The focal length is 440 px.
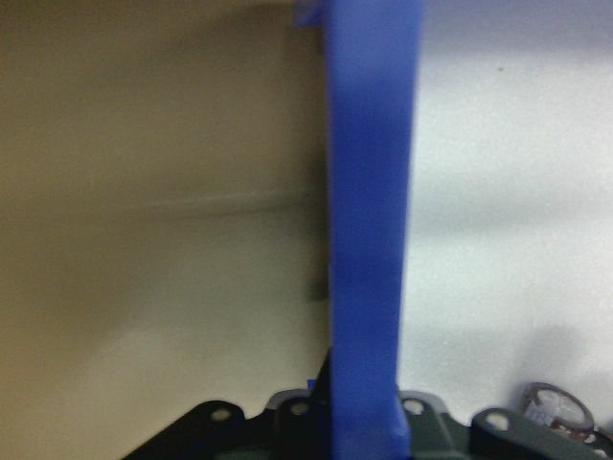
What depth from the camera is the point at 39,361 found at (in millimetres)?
256

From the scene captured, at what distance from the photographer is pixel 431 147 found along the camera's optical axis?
8.94 inches

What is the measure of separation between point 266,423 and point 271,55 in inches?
6.34

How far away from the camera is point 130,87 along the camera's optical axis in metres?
0.205

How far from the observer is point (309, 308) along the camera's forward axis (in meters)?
0.259

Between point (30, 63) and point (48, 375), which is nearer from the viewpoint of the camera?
point (30, 63)

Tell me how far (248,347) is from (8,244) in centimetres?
14.0

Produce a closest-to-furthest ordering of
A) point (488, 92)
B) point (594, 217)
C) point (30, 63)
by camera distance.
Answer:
1. point (30, 63)
2. point (488, 92)
3. point (594, 217)

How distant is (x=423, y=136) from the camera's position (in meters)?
0.224

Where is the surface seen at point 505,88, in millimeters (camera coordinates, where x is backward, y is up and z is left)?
(-224, 72, -99)

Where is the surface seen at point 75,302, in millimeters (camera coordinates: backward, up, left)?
(-243, -39, 129)

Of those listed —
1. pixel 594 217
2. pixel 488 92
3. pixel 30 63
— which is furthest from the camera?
pixel 594 217

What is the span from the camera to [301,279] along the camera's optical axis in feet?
0.826

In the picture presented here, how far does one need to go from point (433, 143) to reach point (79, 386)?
0.247 meters

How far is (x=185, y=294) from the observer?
0.814 ft

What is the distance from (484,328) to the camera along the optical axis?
27.9cm

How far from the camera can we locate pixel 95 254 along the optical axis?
234 millimetres

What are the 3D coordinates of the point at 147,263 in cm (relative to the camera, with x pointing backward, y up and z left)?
(-23.9, -1.8, 8.7)

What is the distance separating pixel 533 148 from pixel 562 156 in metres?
0.019

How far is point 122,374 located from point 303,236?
0.139 meters

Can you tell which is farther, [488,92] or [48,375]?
[48,375]

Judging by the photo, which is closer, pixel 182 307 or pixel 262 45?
pixel 262 45

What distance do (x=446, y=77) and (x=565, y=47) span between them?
0.065 metres
